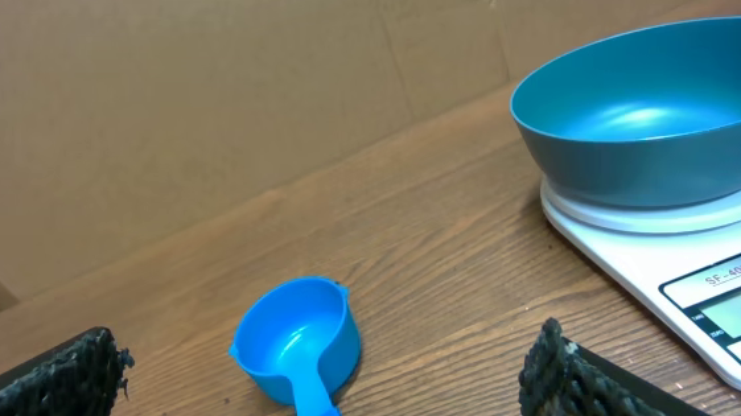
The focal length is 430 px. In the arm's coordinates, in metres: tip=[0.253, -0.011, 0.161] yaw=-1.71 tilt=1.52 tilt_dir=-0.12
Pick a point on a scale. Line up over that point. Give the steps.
Scale: at (674, 251)
Where the gripper would land: below the picture
Gap right in the picture: about 0.163 m
Gap up in the picture: about 0.140 m
Picture right, in the arm's axes = (cos(yaw), sin(yaw)) = (cos(-1.71), sin(-1.71)) = (-0.139, -0.990)
Picture up, in the arm's axes = (-sin(yaw), cos(yaw)) = (0.990, -0.139)
Move = gap right * picture right + gap up * picture up = 0.163 * (-0.139, -0.990) + 0.140 * (0.990, -0.139) = (0.116, -0.181) m
Goal = tip + move = (0.253, -0.011) + (0.116, -0.181) = (0.369, -0.192) m
Length of the move = sqrt(0.116^2 + (-0.181)^2) = 0.215 m
Already lined up (within 0.02 m)? 0.215 >= 0.02, so no
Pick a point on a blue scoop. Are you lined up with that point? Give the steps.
Blue scoop: at (295, 350)
Where the gripper would land: below the picture
Gap right in the picture: about -0.094 m
Gap up in the picture: about 0.166 m
Picture right, in the arm's axes = (cos(yaw), sin(yaw)) = (cos(-1.71), sin(-1.71)) = (-0.139, -0.990)
Picture up, in the arm's axes = (-sin(yaw), cos(yaw)) = (0.990, -0.139)
Move = gap right * picture right + gap up * picture up = -0.094 * (-0.139, -0.990) + 0.166 * (0.990, -0.139) = (0.177, 0.070) m
Goal = tip + move = (0.253, -0.011) + (0.177, 0.070) = (0.430, 0.059) m
Length of the move = sqrt(0.177^2 + 0.070^2) = 0.190 m
Lined up (within 0.02 m)? 0.190 >= 0.02, so no
